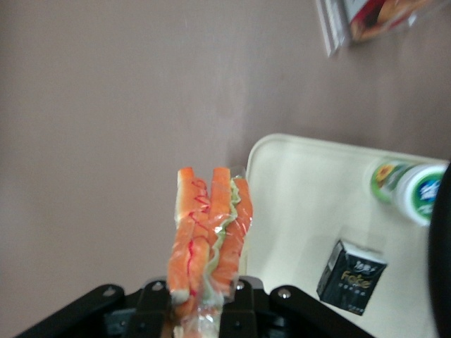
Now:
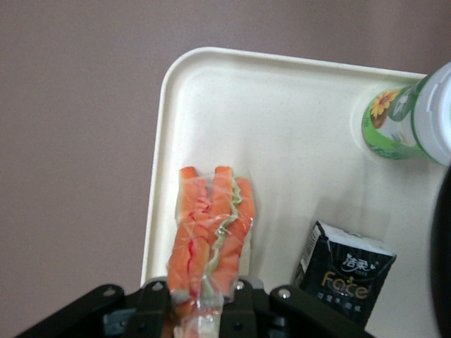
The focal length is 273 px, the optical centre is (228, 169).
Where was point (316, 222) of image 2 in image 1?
[339, 240]
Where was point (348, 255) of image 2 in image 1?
[358, 262]
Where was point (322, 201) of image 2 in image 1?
[343, 227]
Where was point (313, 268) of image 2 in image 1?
[336, 268]
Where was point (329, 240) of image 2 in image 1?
[347, 252]
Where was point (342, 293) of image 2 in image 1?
[354, 284]
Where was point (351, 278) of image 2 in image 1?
[360, 275]
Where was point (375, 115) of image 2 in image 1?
[378, 179]
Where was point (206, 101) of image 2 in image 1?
[273, 164]
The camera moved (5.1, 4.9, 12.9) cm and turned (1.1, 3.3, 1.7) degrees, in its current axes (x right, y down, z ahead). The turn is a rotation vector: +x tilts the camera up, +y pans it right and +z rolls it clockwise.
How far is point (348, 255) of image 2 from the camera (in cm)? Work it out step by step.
In image 1: (358, 262)
Lens distortion: small
With the camera's turn undone = (358, 262) rotated by (-1.1, -3.3, -1.7) degrees = (343, 262)
Parallax in y = 262 - 255 = 7 px, too small to triangulate
Depth by eye ≈ 17.8 cm
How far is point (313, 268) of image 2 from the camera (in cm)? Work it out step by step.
In image 1: (336, 268)
Lens distortion: small
With the camera's turn undone = (336, 268) rotated by (-1.1, -3.3, -1.7) degrees = (322, 269)
Parallax in x = 322 - 313 = 9 px, too small to triangulate
Depth by eye ≈ 18.0 cm
